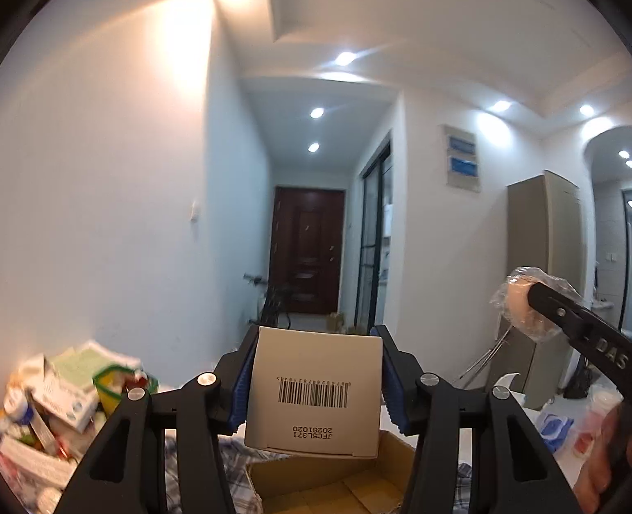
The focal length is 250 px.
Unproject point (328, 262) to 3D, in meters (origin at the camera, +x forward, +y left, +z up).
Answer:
(4.215, -0.212, -0.092)

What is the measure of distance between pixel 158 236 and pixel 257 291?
2.353 m

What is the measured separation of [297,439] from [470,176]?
2.002 metres

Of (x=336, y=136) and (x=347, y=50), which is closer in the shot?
(x=347, y=50)

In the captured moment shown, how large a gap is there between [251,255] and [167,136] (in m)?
2.013

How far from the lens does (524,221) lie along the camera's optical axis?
4.516 ft

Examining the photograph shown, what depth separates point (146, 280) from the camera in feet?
2.751

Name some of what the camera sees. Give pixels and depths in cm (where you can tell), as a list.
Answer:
- green-rimmed tub (109,375)
- open cardboard box (318,490)
- white carton (313,388): 7.8 cm

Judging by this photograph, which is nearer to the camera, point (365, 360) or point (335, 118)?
point (365, 360)

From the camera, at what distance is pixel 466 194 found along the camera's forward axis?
1559 millimetres

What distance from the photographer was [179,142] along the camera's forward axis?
3.175 ft

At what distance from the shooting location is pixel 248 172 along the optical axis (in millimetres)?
2306

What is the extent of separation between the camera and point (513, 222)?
1496mm

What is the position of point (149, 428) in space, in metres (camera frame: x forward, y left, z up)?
(0.047, 0.047, -0.047)

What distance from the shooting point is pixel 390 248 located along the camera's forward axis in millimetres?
1796

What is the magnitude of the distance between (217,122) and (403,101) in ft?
4.352

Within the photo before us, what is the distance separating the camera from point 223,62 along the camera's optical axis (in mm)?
1183
